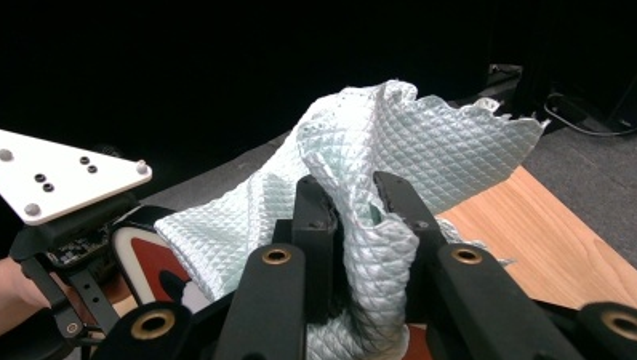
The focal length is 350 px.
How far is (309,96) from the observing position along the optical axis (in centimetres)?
121.2

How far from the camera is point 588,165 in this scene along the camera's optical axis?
1194mm

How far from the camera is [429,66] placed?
1230mm

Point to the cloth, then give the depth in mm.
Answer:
[360, 184], 84 mm

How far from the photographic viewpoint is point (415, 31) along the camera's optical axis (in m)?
1.125

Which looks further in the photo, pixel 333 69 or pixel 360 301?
pixel 333 69

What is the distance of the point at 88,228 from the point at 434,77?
1.269m

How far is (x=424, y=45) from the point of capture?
116.9cm

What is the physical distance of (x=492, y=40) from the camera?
120.6 centimetres

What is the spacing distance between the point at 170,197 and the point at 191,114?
14.32 inches

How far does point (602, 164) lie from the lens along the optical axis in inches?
46.78

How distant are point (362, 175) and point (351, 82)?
1.179 m

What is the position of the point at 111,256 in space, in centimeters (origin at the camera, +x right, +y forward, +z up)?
(-13.4, 22.4, -5.0)

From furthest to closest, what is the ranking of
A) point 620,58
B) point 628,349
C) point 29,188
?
point 620,58
point 29,188
point 628,349

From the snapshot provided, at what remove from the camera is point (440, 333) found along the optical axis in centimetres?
6.9

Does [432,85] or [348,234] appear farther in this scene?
[432,85]

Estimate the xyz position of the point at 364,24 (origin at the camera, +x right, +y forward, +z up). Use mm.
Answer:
(142, 1075, 479)

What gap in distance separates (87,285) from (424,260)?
20.8cm
